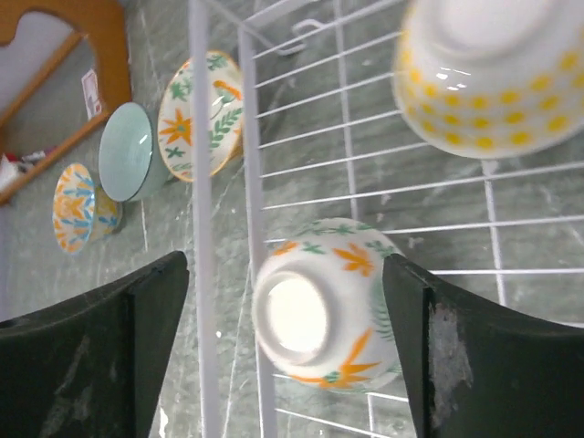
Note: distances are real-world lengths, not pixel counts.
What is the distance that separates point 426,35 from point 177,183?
0.335 metres

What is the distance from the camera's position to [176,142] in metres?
0.371

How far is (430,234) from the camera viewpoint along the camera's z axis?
0.858 ft

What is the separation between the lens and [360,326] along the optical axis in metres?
0.195

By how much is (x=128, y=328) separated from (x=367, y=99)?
0.848ft

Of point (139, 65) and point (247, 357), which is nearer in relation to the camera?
point (247, 357)

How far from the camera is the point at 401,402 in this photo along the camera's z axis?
266mm

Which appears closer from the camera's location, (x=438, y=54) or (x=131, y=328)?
(x=131, y=328)

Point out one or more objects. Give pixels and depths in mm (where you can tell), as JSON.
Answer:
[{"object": "white wire dish rack", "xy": [204, 227]}, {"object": "yellow-dotted bowl", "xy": [493, 73], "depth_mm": 160}, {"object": "orange-flowered bowl", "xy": [318, 310], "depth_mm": 197}]

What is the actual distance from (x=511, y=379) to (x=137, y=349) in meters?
0.093

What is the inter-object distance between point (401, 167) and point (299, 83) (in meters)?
0.132

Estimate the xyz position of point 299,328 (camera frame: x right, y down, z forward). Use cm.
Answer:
(0.1, 6.4, 20.4)

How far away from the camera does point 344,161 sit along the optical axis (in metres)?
0.305

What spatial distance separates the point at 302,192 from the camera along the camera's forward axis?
328 mm

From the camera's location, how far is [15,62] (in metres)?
0.626

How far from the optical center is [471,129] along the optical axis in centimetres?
18.6

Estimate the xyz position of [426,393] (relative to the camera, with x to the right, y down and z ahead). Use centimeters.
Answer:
(3.7, 5.1, 10.2)

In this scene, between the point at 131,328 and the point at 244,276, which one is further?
the point at 244,276
